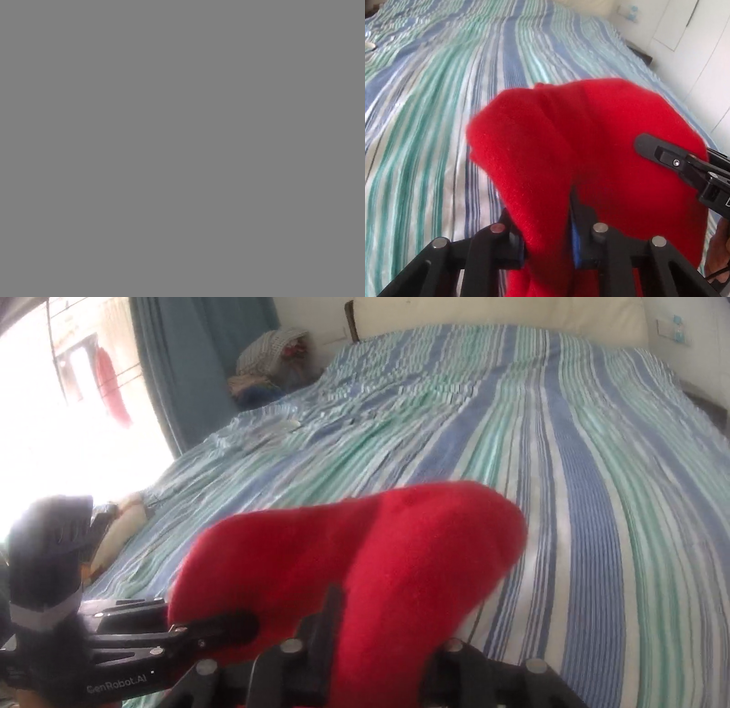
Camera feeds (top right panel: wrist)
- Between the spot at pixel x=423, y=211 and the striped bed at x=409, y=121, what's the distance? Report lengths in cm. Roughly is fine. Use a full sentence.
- Taking depth into account, the spot at pixel x=423, y=211 and the striped bed at x=409, y=121 are 14 centimeters apart.
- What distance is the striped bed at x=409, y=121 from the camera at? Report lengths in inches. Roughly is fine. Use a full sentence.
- Relative to the camera, the striped bed at x=409, y=121 sits at a depth of 9 inches.
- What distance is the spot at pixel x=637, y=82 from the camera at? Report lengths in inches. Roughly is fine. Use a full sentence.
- The camera is separated from the spot at pixel x=637, y=82 by 24 inches.
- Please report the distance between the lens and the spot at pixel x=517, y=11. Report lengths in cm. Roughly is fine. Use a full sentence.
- Looking through the camera, the spot at pixel x=517, y=11 is about 88 centimeters away.
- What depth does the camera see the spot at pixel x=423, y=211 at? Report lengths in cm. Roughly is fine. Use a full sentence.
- Measured from the camera, the spot at pixel x=423, y=211 is 16 centimeters away.
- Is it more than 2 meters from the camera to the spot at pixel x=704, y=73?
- no
